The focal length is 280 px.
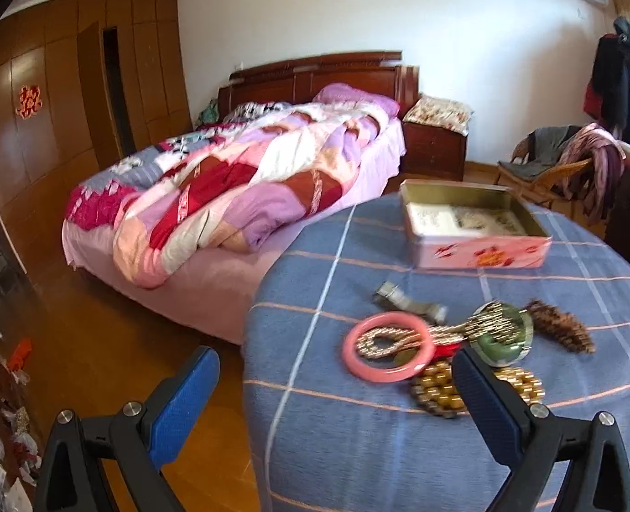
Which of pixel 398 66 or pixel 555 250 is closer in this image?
pixel 555 250

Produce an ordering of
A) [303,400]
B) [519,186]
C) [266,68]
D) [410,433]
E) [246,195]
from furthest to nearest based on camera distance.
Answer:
[266,68], [519,186], [246,195], [303,400], [410,433]

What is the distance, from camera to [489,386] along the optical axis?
69 mm

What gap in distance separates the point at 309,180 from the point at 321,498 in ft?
2.326

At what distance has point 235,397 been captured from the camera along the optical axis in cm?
85.0

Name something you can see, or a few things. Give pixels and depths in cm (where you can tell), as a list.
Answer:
- metal watch band [407,303]
- wooden floor [104,342]: 107.2 cm
- gold bead bracelet [441,394]
- brown bead string [560,326]
- patchwork quilt [241,191]: 67.8 cm
- open pink tin [473,228]: 37.3 cm

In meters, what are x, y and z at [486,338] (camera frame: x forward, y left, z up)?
(0.206, -0.150, -0.072)

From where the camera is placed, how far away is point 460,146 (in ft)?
6.077

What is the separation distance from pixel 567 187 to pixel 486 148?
144.5 cm

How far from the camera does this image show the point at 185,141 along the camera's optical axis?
5.634 feet

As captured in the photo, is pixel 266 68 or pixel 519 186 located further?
pixel 266 68

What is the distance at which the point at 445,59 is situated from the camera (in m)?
1.774

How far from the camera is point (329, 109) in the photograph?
5.848 ft

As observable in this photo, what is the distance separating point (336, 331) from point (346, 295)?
0.051m

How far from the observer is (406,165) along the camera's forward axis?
7.067 feet

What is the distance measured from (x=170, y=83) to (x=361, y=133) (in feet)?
9.439

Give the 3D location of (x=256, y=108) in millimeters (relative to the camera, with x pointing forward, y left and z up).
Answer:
(2143, 517, 1268)

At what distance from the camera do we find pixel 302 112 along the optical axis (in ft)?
5.627
